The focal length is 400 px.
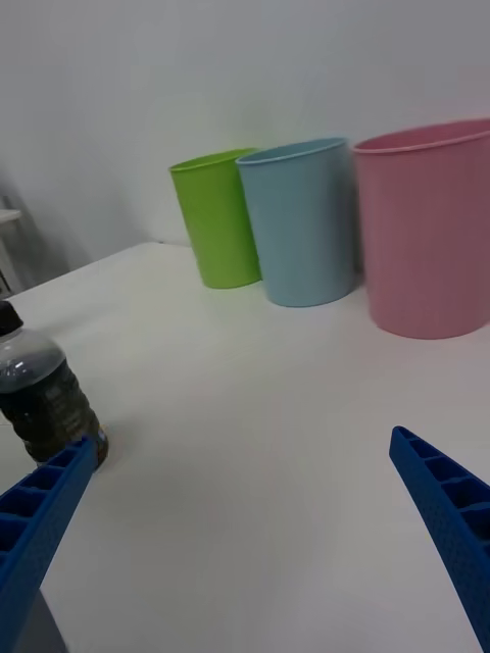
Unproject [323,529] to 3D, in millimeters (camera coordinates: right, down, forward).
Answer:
(62, 149, 298)

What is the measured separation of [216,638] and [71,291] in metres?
0.832

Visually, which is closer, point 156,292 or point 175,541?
point 175,541

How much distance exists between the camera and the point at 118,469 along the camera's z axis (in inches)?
15.51

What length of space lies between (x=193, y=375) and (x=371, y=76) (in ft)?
1.550

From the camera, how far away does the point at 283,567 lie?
0.915 feet

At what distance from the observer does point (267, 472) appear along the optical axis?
13.99 inches

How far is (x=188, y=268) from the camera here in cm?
90.1

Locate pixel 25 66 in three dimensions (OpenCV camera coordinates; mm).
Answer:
(-693, -845, 1273)

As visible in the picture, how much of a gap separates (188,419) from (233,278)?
0.362 metres

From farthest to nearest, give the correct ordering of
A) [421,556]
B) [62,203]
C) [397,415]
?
[62,203]
[397,415]
[421,556]

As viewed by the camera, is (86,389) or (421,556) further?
(86,389)

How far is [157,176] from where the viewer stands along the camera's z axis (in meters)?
1.022

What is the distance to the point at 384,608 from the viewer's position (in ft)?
0.801

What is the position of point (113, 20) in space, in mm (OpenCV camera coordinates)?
(-276, -673, 862)

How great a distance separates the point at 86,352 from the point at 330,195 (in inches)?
17.22

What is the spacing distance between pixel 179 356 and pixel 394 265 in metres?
0.306

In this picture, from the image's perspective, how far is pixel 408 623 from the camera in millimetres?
235

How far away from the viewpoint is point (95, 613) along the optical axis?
27.6 centimetres

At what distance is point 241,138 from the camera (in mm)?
761

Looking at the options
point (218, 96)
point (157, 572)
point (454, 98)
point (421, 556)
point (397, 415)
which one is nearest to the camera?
point (421, 556)

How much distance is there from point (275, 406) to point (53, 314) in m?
0.581

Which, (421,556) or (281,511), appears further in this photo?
(281,511)
